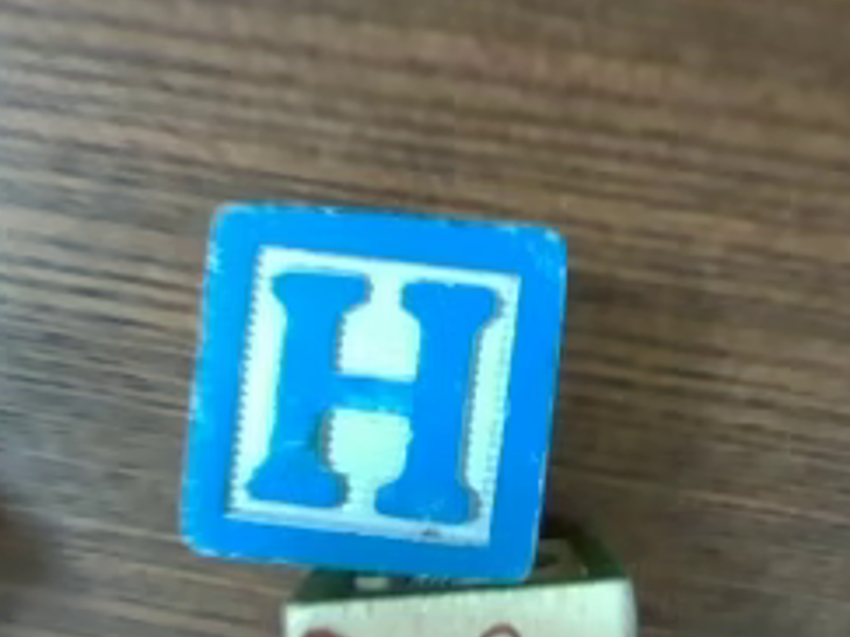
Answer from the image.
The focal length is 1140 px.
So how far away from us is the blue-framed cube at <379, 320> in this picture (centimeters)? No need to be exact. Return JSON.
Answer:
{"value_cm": 9}
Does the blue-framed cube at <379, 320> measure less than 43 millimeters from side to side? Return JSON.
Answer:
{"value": true}
